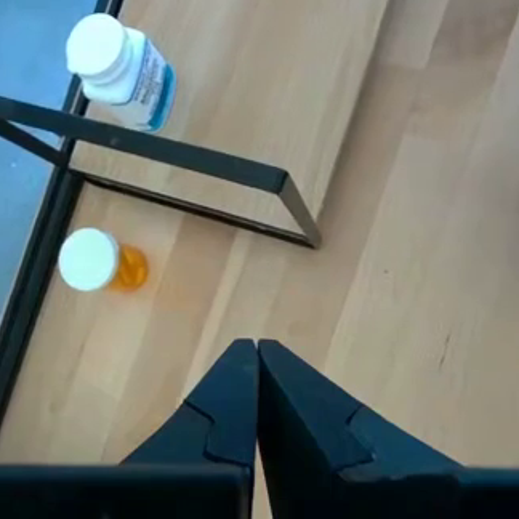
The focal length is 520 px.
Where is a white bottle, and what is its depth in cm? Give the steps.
Pixel: (128, 80)
Edge pixels: (99, 102), (146, 37)
Size in pixels = √((146 - 99)² + (102 - 37)²) = 80 px
Real size ≈ 5.0 cm
Distance = focal length · real size / size in pixels = 520 · 5.0 / 80 = 32.5 cm
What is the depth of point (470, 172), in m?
0.360
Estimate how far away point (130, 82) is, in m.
0.322
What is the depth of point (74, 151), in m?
0.406
